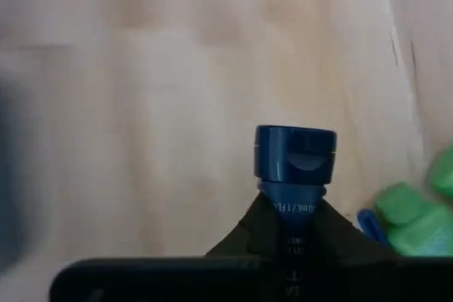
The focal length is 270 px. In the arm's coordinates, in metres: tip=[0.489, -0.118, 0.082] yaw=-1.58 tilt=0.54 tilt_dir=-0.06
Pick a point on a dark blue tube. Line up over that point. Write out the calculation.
Dark blue tube: at (295, 150)
Where the gripper would land: (275, 203)
Offset right in the image ≈ 0.000 m
Offset up in the image ≈ 0.015 m
Image right, in the arm's axes = (cos(yaw), sin(yaw)) = (cos(-1.58), sin(-1.58)) = (-0.009, -1.000)
Image up, in the arm's axes = (-sin(yaw), cos(yaw)) = (1.000, -0.009)
Move = offset right × image right + offset up × image up = 0.000 × (-0.009, -1.000) + 0.015 × (1.000, -0.009) = (0.015, 0.000) m
Goal = tip + move = (0.489, -0.118) + (0.015, 0.000) = (0.504, -0.118) m
Length of the move = √(0.015² + 0.000²) = 0.015 m
Lined up already (within 0.02 m)? 0.015 < 0.02, so yes
